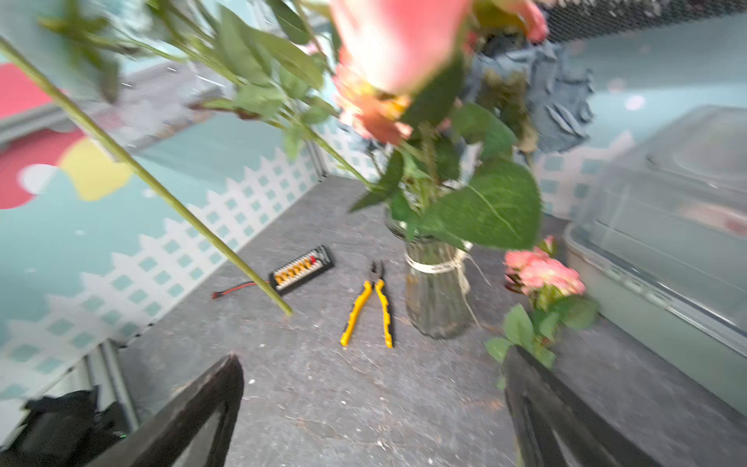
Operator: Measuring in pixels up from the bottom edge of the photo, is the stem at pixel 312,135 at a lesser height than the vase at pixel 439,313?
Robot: no
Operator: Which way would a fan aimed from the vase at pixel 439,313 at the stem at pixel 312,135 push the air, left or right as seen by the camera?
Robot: left
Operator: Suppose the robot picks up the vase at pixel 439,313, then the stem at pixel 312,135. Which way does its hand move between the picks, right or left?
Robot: left
